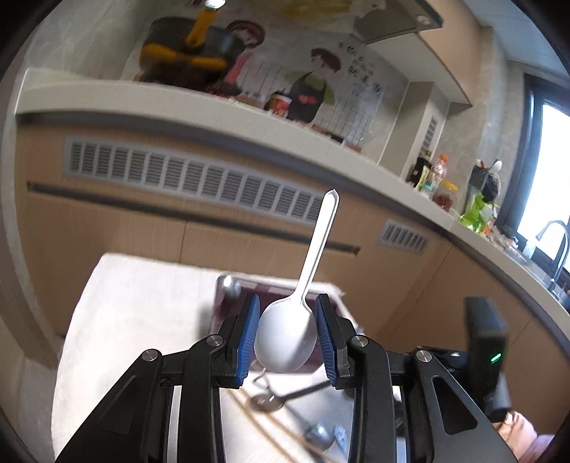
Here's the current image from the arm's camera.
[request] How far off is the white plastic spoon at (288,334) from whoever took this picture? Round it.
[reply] 11cm
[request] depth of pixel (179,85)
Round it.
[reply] 42cm
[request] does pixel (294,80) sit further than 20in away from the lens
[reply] yes
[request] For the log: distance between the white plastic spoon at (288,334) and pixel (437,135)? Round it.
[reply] 131cm
